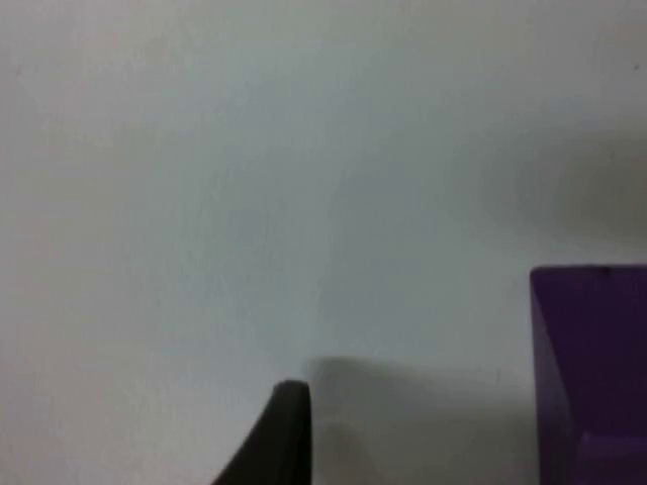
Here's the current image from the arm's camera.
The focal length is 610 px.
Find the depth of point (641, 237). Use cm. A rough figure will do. Approximately 14cm
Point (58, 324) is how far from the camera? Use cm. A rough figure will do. Approximately 14cm
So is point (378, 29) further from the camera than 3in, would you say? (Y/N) Y
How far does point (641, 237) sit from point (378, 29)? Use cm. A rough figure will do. Approximately 8cm
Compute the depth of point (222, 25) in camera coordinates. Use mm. Approximately 148mm
